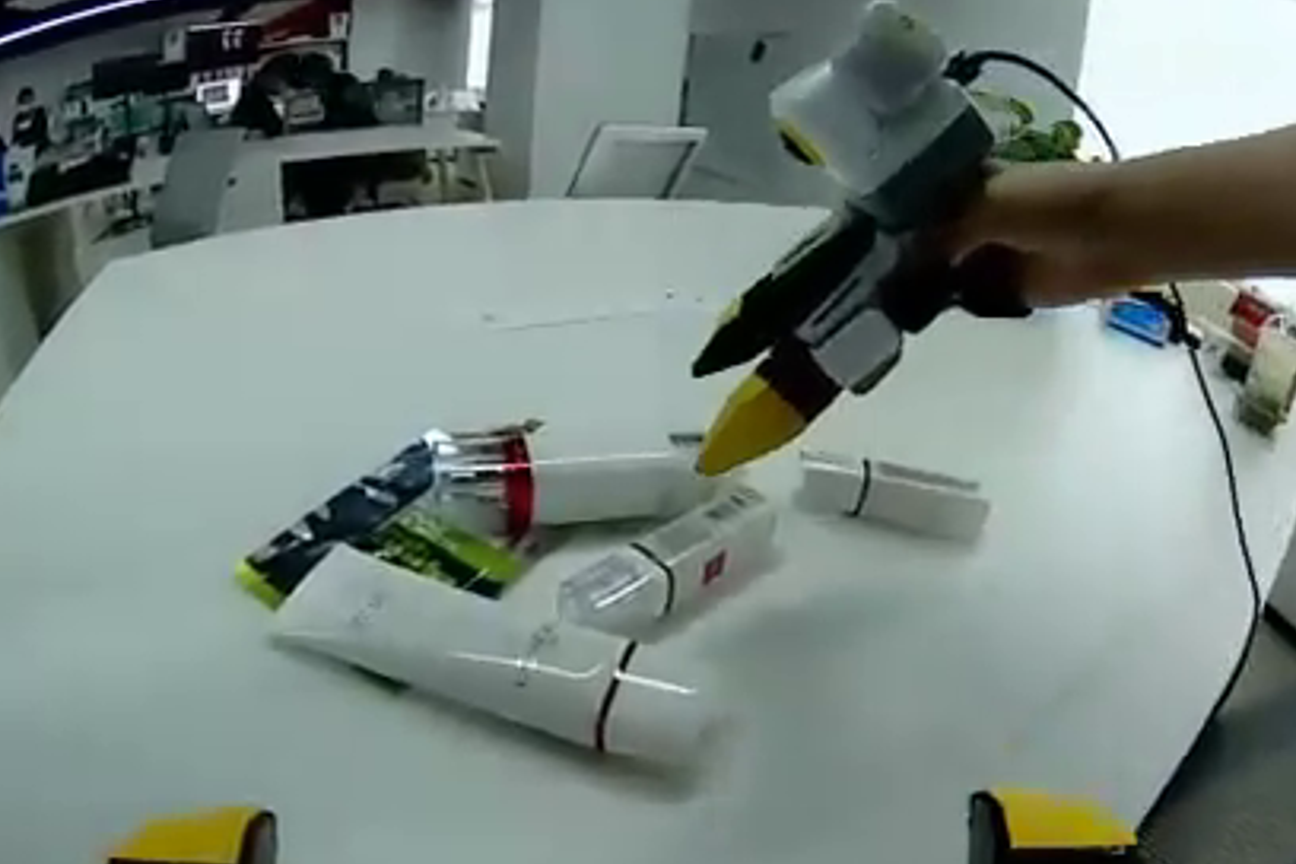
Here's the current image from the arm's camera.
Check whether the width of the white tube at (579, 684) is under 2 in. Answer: yes
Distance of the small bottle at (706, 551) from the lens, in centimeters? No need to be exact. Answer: 31 cm
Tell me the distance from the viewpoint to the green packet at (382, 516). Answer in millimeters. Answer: 338 mm
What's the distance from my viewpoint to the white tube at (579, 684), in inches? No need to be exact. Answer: 9 in
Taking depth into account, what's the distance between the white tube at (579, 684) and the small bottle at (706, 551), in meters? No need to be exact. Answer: 0.10 m
